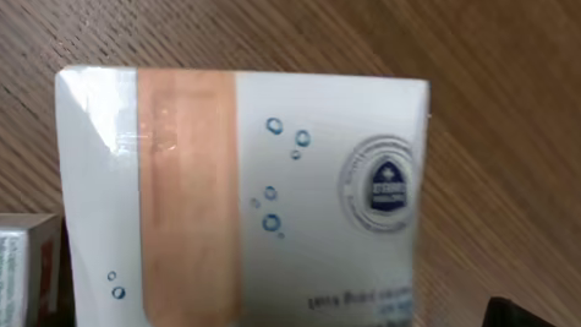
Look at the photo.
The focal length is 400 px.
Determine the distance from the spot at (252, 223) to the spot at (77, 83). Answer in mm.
Roughly 44 mm.

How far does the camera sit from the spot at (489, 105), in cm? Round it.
The spot at (489, 105) sits about 15 cm away.

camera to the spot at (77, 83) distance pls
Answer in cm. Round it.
Close to 8 cm.

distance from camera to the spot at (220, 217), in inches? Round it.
3 in, roughly.

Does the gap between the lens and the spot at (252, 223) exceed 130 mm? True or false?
False

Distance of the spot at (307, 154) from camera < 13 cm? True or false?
True

